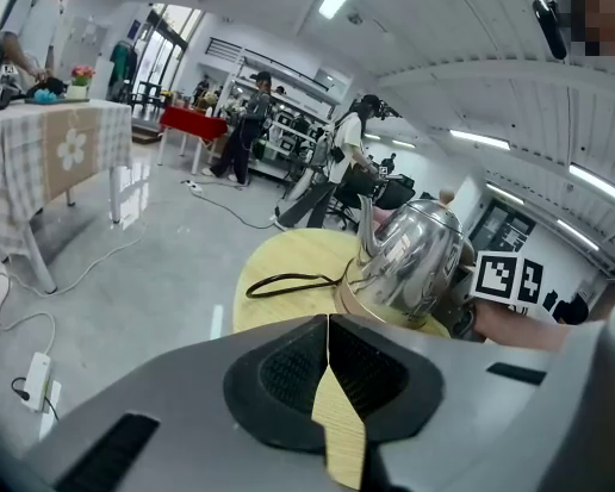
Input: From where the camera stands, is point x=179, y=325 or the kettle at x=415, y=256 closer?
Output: The kettle at x=415, y=256.
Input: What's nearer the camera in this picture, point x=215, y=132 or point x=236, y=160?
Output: Point x=215, y=132.
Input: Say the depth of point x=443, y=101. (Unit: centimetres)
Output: About 209 cm.
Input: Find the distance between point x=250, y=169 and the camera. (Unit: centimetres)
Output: About 311 cm.
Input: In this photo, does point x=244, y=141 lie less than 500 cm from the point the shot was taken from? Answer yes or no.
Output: Yes.
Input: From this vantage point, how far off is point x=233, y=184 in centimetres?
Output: About 235 cm.
